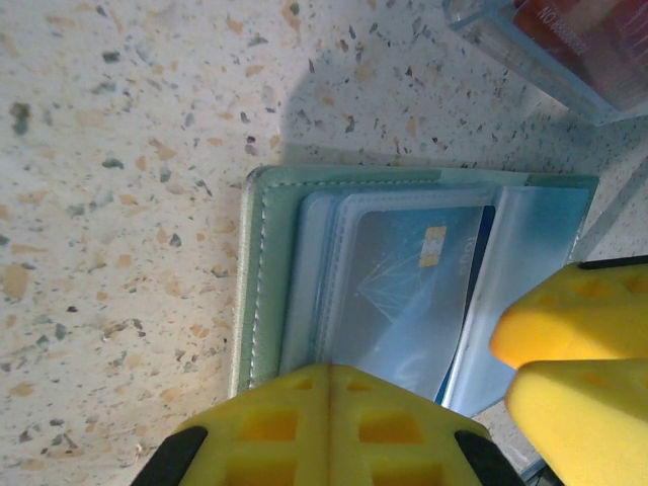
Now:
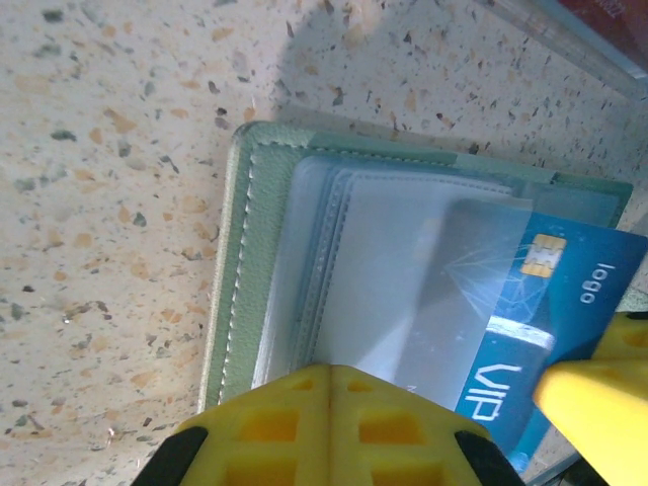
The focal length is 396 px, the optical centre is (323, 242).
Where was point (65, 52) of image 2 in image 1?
[119, 88]
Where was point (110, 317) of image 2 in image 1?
[144, 334]
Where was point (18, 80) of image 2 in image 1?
[77, 114]
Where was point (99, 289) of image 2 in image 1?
[136, 307]
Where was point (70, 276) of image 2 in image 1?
[110, 296]
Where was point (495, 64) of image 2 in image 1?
[481, 93]
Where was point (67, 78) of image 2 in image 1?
[119, 112]
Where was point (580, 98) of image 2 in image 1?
[550, 122]
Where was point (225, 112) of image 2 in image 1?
[254, 140]
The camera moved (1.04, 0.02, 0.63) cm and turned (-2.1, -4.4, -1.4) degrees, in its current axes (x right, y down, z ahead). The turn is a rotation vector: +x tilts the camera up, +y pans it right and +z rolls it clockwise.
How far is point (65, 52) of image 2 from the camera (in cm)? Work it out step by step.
In image 1: (119, 88)
Lens distortion: small
With the camera's turn undone = (119, 88) rotated by (2.1, 4.4, 1.4) degrees = (157, 72)
Disparity in x = 157 - 65 = 92 px
Pixels from centre = 157 - 323 = -166 px
Depth = (focal length * move right - pixels from centre * move ahead) / disparity = (396 * 1.04 - (-166) * 0.63) / 92 = (411.84 - (-104.58)) / 92 = 516.42 / 92 = 5.6 cm
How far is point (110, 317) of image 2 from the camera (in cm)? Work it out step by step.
In image 1: (144, 334)
Lens distortion: small
With the camera's turn undone = (144, 334) rotated by (2.1, 4.4, 1.4) degrees = (179, 312)
Disparity in x = 179 - 110 = 69 px
Pixels from centre = 179 - 323 = -144 px
Depth = (focal length * move right - pixels from centre * move ahead) / disparity = (396 * 1.04 - (-144) * 0.63) / 69 = (411.84 - (-90.72)) / 69 = 502.56 / 69 = 7.3 cm
